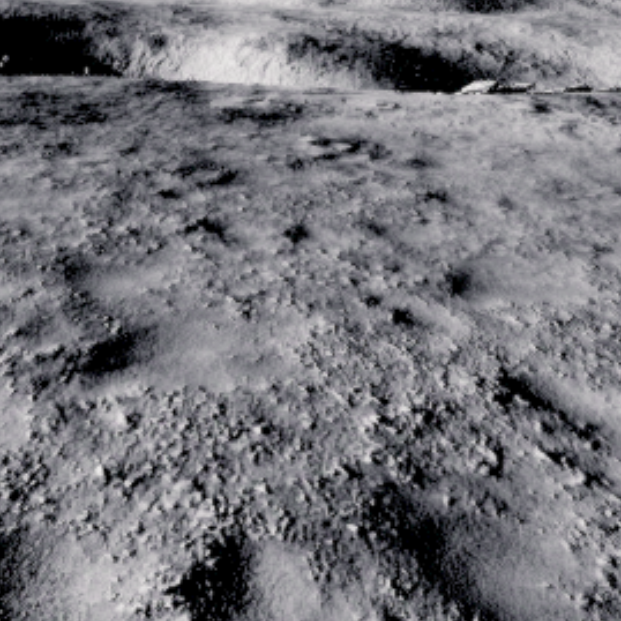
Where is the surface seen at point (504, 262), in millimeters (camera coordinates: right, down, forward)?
(2112, -598, 8969)

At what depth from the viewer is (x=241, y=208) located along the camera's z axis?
9411 mm

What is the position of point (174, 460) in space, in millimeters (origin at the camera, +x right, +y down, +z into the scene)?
(-803, 849, 4246)

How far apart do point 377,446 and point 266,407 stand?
2.44 feet

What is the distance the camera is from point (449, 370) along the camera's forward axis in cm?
611

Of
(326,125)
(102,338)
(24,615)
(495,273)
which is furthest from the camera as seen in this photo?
(326,125)

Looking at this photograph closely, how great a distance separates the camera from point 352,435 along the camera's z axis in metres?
4.95

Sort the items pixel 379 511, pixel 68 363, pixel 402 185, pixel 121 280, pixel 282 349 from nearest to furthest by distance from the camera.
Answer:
pixel 379 511
pixel 68 363
pixel 282 349
pixel 121 280
pixel 402 185

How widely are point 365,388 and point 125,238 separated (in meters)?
3.48

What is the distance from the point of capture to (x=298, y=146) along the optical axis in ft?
44.3

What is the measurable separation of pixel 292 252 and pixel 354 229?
4.53 ft

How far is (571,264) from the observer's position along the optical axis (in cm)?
924

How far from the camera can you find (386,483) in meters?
4.51

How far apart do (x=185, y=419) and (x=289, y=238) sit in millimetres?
4224

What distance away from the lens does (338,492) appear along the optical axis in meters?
4.30

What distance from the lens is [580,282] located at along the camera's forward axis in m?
8.63

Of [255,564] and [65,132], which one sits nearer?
[255,564]

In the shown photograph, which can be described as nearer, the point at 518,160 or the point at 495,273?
the point at 495,273

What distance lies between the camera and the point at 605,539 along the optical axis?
4487mm

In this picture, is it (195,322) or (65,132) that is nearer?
(195,322)

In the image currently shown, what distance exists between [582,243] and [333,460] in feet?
21.9

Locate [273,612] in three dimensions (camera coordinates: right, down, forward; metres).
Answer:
(-0.19, 1.29, 3.32)

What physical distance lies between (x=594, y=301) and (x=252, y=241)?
351 cm
